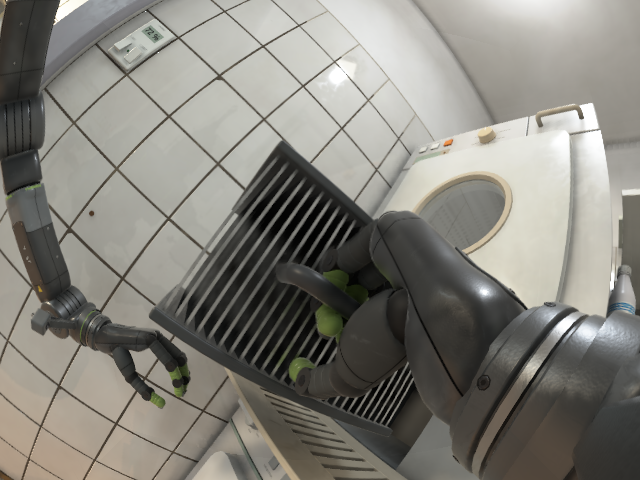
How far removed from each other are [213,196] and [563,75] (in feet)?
5.03

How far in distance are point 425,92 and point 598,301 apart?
997 millimetres

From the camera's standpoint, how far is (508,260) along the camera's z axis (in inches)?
13.46

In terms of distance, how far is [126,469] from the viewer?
1.395 feet

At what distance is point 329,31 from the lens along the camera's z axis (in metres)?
0.73

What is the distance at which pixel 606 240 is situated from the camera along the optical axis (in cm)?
24.3

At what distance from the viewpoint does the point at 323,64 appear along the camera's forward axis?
717 millimetres

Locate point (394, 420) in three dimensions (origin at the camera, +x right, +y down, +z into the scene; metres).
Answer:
(0.189, 0.458, 0.593)

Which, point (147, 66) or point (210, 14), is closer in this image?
point (147, 66)

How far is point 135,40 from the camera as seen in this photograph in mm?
443

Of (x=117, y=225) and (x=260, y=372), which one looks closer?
(x=260, y=372)

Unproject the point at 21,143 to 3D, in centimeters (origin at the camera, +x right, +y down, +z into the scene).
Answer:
(-40.7, -13.1, 20.7)

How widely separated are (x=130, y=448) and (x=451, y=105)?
1.65 meters

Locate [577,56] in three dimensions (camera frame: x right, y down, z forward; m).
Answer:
(1.138, -0.811, 0.663)

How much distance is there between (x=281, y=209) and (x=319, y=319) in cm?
7.4

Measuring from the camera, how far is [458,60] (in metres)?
1.12

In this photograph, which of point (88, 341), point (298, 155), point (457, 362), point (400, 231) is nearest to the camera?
point (457, 362)

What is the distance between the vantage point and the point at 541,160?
395 mm

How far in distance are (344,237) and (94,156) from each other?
1.887ft

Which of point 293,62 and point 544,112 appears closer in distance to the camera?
point 544,112

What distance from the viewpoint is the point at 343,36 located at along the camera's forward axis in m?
0.76

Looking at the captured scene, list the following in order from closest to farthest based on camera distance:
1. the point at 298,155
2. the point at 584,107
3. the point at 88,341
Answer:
the point at 298,155
the point at 88,341
the point at 584,107

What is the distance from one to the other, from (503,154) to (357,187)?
1.326 ft
